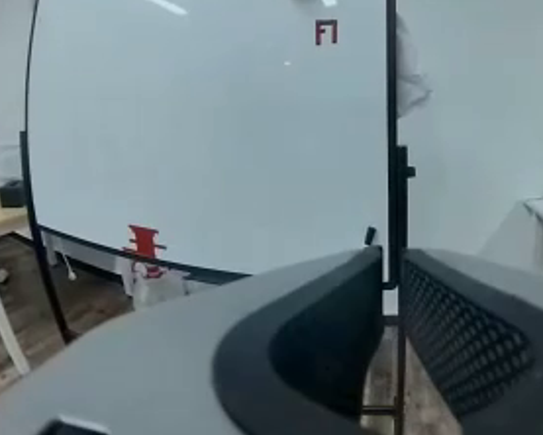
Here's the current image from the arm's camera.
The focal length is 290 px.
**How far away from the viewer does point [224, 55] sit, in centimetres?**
62.4 cm

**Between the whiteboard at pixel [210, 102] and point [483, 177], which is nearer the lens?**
the whiteboard at pixel [210, 102]

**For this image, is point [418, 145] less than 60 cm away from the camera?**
no

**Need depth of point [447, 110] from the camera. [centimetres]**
121.2 cm

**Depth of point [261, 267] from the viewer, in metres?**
0.763 m

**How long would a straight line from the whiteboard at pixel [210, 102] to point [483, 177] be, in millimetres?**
1350 mm

